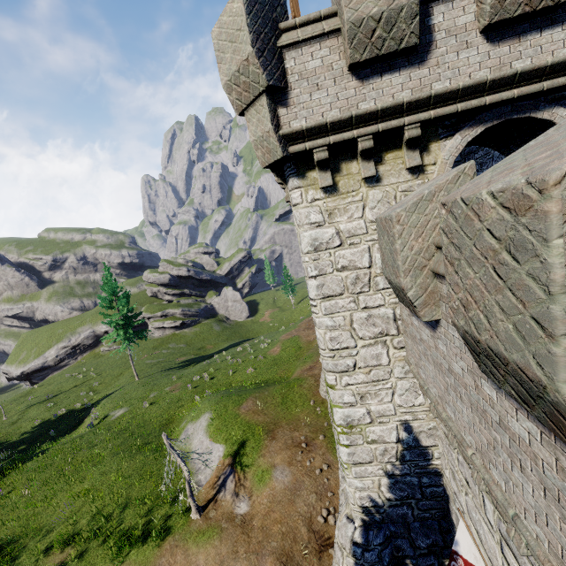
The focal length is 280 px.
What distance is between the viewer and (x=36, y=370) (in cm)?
5494

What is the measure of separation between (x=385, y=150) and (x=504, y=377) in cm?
576

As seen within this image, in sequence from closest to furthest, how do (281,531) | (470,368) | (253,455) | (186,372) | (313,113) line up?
1. (470,368)
2. (313,113)
3. (281,531)
4. (253,455)
5. (186,372)

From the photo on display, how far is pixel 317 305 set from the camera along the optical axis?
7488 mm

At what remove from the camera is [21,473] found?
65.3 ft

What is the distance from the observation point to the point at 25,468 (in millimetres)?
20828

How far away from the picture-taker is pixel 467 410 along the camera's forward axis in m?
4.13

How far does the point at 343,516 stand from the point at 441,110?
37.2ft

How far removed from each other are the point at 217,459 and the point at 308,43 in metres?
18.5

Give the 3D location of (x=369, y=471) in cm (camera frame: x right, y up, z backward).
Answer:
(246, -539, -809)

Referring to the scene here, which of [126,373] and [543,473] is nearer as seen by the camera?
[543,473]

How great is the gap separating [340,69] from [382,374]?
23.8ft

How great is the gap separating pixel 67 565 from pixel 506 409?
20.2m

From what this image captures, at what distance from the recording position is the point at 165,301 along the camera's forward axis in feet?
222

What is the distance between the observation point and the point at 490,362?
2.43 meters

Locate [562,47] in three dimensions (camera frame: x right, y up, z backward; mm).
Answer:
(5382, 4532, -5441)

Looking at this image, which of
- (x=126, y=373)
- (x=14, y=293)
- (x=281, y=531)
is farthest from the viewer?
(x=14, y=293)

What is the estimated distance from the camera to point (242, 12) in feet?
18.1

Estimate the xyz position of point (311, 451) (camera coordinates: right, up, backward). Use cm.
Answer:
(148, -870, -1461)

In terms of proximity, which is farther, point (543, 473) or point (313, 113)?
point (313, 113)

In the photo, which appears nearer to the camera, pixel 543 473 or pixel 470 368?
pixel 543 473

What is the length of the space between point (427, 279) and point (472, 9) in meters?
5.57

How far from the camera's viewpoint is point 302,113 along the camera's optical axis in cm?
620
